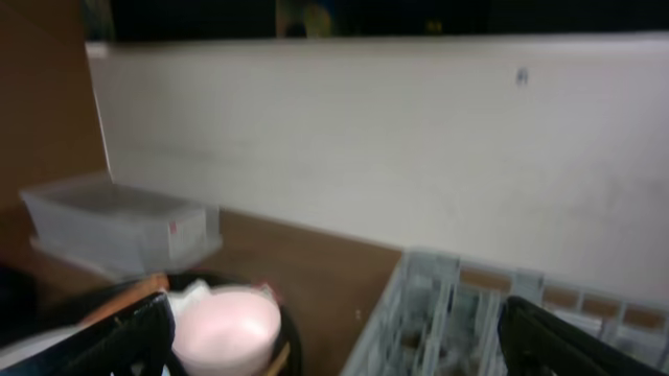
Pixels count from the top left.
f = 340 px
- How far does the hand have to reach forward to get level with the bowl seen at <226, 326>?
[1] 14.7 inches
[2] 22.7 inches
[3] 9.4 inches
- 3
- what sideways move puts the gripper in line with the rack seen at <439, 312>?
[1] right: 4.9 inches
[2] left: 4.9 inches
- 1
- Left of the end effector or right of it, where's the bowl seen at <226, 326>?
[1] right
[2] left
- 2
- Looking through the gripper camera, what's the vertical distance between the gripper's aim line and the bowl seen at <226, 326>?
[1] up: 10.4 inches
[2] down: 10.4 inches
- 2
